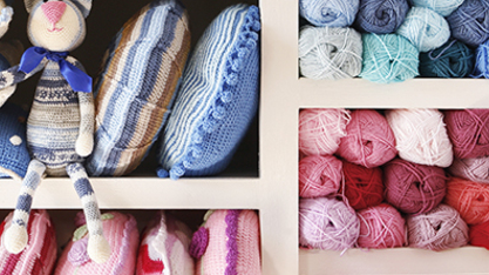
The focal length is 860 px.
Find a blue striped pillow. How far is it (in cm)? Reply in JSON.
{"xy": [138, 85], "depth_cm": 127.9}
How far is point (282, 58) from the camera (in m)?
1.309
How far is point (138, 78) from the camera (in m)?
1.280
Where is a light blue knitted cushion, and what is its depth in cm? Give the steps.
Pixel: (215, 96)
Endpoints: (185, 175), (249, 5)
Apparent size = sqrt((249 - 185)^2 + (175 - 5)^2) = 182 px
Real size: about 27.0 cm
Depth = focal length * real size / apparent size = 860 * 27.0 / 182 = 127.6 cm
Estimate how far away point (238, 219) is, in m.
1.330
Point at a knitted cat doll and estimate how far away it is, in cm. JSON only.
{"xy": [54, 109], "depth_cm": 130.8}
